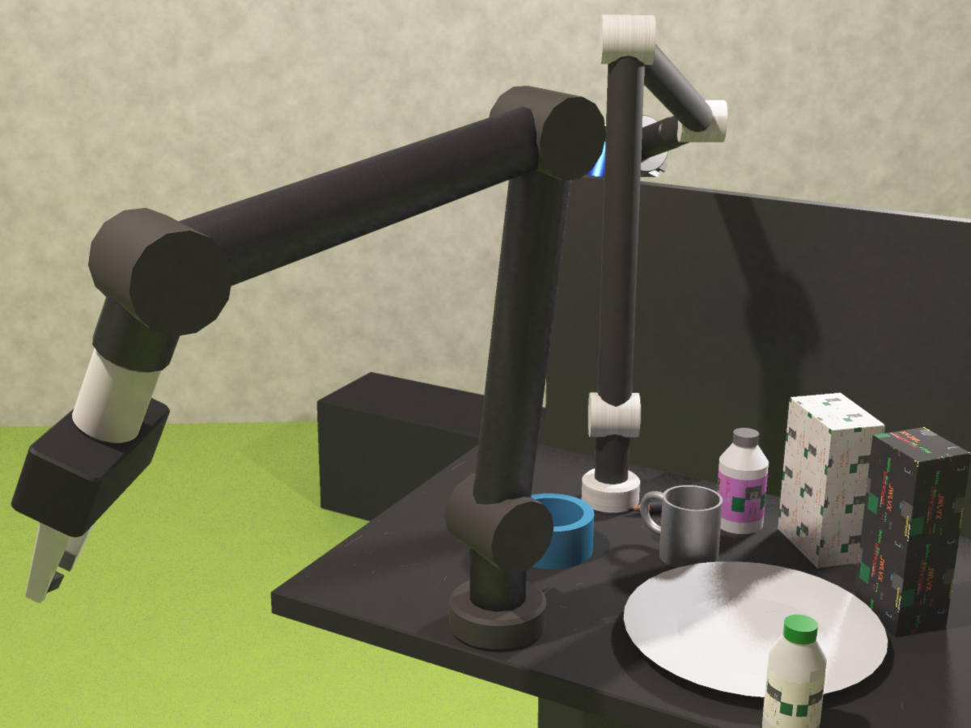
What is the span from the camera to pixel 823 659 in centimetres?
119.3

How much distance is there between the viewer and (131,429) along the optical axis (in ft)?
3.326

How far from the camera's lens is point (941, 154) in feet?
13.299

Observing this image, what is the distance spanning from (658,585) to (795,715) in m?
0.284

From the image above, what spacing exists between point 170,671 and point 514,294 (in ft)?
6.225

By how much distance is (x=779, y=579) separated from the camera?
1.473m

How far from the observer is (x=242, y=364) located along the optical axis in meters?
4.131

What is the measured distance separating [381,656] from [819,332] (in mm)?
1479

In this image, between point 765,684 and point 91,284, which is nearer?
point 765,684

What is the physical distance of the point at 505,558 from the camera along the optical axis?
1320mm

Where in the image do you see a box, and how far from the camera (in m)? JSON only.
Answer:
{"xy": [911, 529], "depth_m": 1.343}

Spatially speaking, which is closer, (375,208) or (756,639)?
(375,208)

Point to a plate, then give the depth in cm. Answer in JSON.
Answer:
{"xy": [744, 620], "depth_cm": 140.8}

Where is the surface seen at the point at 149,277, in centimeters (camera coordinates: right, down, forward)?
(-23.5, -6.1, 92.7)

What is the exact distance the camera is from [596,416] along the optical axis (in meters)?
1.615

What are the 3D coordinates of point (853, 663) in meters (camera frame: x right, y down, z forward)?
(0.364, 0.297, 1.314)

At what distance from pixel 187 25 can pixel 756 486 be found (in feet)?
8.930

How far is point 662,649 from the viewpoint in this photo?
1.337 metres
